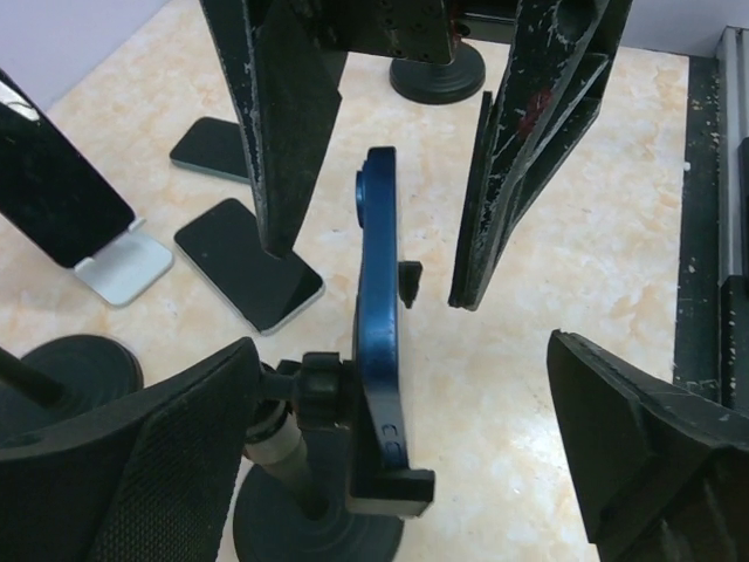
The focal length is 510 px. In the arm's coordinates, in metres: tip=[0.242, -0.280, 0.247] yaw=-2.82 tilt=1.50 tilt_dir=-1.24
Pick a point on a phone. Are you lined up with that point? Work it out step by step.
Phone: at (268, 286)
Going straight down, the gripper lands at: (409, 346)
Error right in the image ≈ -0.138 m
Error up in the image ≈ 0.178 m
Image right, in the arm's axes = (cos(yaw), sin(yaw)) = (cos(-2.82), sin(-2.82)) = (-0.949, -0.316)
Image up, in the arm's axes = (-sin(yaw), cos(yaw)) = (0.316, -0.949)
Move = error right × image right + error up × image up = -0.138 × (-0.949, -0.316) + 0.178 × (0.316, -0.949) = (0.187, -0.125) m
Goal = tip + move = (0.242, -0.280) + (0.187, -0.125) = (0.429, -0.405) m
Length of the move = √(0.187² + (-0.125)²) = 0.225 m
Lined up (within 0.02 m)? 0.225 ≥ 0.02, so no
